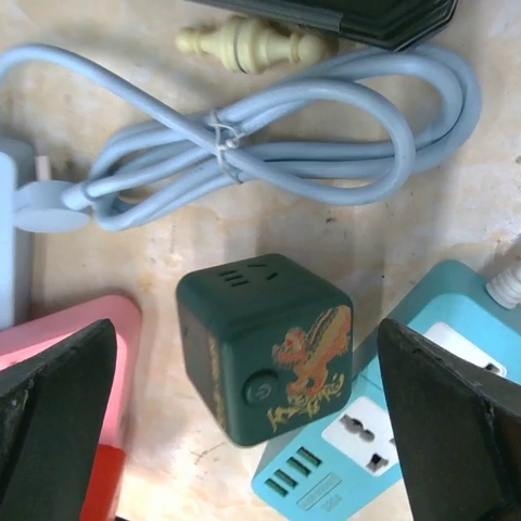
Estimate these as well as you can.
**Question:** If the arm must stay on the far side of the teal power strip from the dark green socket cube at <266, 347>, which side of the teal power strip should it be on, right or left?
**Answer:** Right

**Question:** Which way, leftward or rightward in the camera's view, must the dark green socket cube at <266, 347> be slid to knock into the teal power strip?
**Answer:** Rightward

